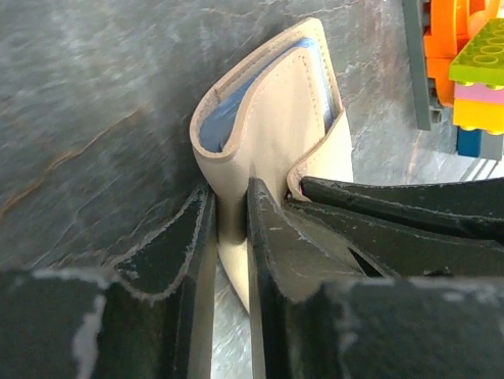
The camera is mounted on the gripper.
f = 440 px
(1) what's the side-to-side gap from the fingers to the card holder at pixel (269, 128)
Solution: 13 millimeters right
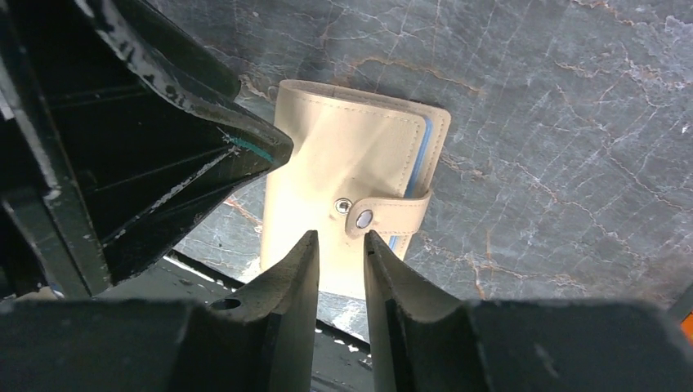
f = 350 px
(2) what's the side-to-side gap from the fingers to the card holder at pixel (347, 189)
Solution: 3 millimeters right
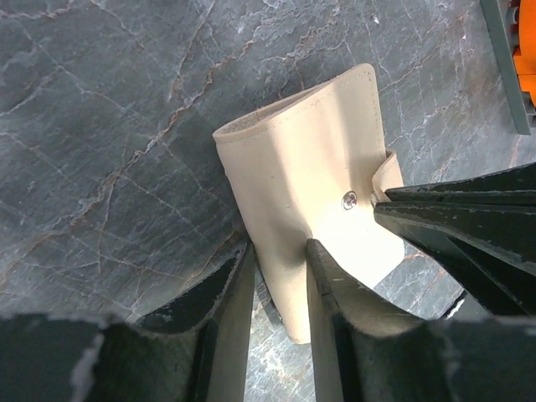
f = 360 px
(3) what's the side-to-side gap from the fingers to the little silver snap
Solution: 31 millimeters right
